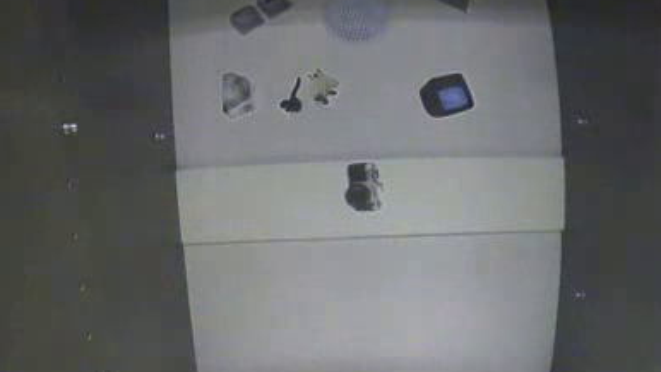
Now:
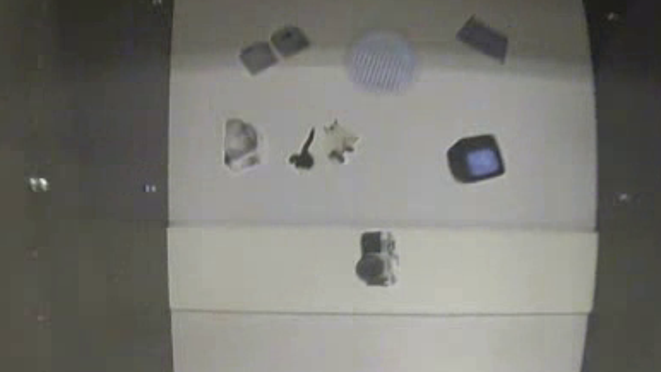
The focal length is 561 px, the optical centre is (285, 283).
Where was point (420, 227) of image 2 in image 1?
[400, 157]
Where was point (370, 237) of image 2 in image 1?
[356, 168]
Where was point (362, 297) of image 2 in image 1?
[353, 222]
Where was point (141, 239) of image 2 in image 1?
[155, 180]
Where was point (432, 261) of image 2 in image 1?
[413, 187]
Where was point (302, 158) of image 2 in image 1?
[291, 103]
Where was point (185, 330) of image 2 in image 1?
[199, 262]
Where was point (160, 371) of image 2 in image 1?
[178, 298]
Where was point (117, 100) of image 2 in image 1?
[126, 61]
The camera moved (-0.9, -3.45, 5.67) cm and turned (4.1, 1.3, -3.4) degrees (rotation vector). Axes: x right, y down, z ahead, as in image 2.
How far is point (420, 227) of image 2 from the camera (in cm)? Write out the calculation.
In image 1: (400, 157)
Lens distortion: too large to triangulate
Estimated depth ≈ 42.5 cm
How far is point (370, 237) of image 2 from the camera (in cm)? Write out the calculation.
In image 1: (356, 168)
Lens distortion: too large to triangulate
Estimated depth ≈ 42.8 cm
